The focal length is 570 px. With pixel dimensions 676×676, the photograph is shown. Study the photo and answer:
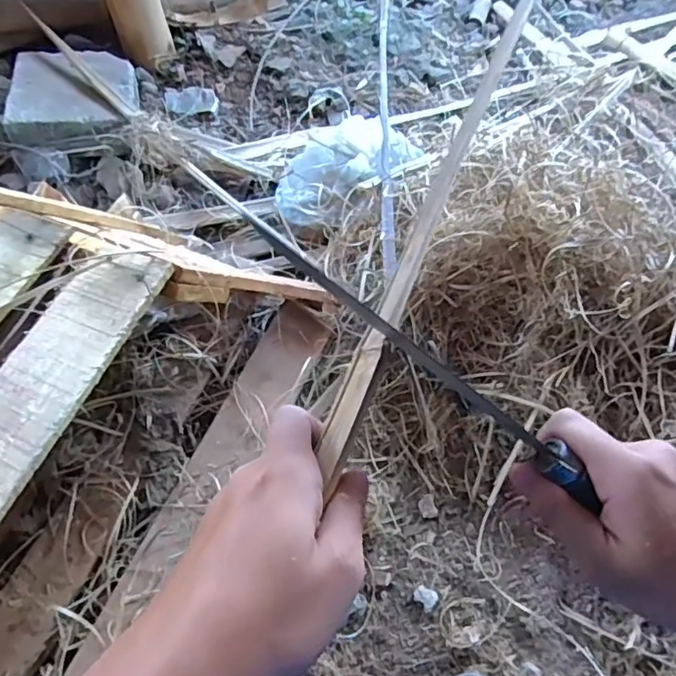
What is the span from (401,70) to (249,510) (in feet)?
3.690

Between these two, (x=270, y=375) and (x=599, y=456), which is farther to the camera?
(x=270, y=375)

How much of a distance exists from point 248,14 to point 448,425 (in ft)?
3.237

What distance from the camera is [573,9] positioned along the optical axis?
1278 millimetres

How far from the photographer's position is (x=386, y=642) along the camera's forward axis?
64.4cm

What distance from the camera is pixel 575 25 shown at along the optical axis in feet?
4.116

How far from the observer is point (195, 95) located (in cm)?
113.2

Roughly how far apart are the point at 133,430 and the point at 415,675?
426 mm

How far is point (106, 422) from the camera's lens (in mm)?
698

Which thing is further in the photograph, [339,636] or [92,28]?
[92,28]

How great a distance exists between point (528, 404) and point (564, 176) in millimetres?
292

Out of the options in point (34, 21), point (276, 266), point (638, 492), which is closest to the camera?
point (638, 492)

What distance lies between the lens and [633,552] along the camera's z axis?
0.845ft

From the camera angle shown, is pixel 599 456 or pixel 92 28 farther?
pixel 92 28

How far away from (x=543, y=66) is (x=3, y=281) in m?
1.040

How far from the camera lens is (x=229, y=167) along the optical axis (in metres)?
0.938

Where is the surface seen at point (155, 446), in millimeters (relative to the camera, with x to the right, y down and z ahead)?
(-217, 129, 684)

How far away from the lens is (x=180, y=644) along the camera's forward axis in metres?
0.195

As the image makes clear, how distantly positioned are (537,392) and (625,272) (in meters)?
0.178

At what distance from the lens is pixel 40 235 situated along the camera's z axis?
478 millimetres

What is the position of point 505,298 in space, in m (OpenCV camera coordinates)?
(0.227, -0.054, 0.778)

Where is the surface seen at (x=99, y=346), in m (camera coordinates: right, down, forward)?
(-0.167, 0.006, 0.401)

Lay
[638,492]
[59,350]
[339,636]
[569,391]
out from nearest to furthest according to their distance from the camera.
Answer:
[638,492]
[59,350]
[339,636]
[569,391]
